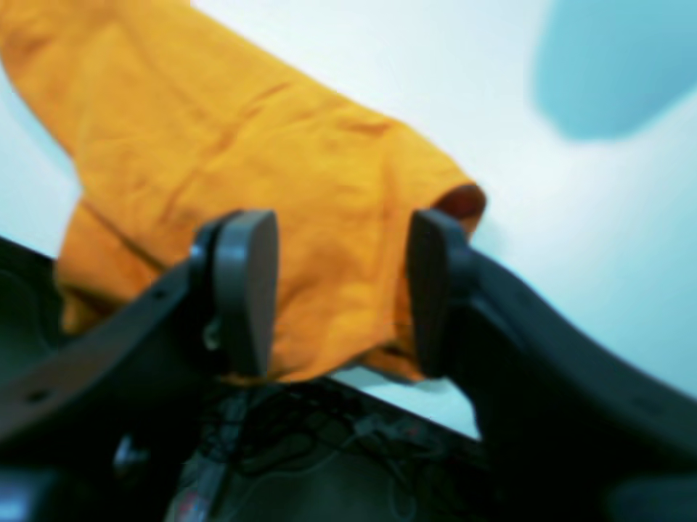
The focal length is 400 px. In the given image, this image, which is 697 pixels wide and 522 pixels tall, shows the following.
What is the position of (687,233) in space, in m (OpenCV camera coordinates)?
(0.186, -0.015, 0.222)

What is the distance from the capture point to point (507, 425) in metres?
0.073

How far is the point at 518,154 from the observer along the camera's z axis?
0.752 ft

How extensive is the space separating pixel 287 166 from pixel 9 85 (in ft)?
0.649

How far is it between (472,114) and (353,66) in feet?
0.250

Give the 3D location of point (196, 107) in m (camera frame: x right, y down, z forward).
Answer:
(-0.087, -0.087, 0.224)

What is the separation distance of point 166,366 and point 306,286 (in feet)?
0.448

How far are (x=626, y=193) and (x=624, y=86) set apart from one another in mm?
64

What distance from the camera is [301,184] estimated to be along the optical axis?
0.701 feet

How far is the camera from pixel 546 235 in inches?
8.77

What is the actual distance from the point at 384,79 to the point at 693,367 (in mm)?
232

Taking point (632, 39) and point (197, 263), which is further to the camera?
point (632, 39)

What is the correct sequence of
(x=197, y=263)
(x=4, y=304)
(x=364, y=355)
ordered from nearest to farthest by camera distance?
(x=197, y=263)
(x=364, y=355)
(x=4, y=304)

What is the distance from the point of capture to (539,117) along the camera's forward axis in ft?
0.759

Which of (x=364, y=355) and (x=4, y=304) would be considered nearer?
(x=364, y=355)

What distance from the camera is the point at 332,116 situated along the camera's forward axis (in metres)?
0.223

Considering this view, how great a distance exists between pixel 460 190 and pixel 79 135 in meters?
0.219

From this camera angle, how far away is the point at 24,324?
3.042 feet

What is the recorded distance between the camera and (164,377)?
7.5 cm

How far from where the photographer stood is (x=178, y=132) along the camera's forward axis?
0.225m

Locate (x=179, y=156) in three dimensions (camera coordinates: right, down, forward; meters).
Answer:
(-0.095, -0.059, 0.222)

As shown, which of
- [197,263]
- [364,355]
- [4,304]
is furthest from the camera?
[4,304]

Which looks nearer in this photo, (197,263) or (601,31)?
(197,263)
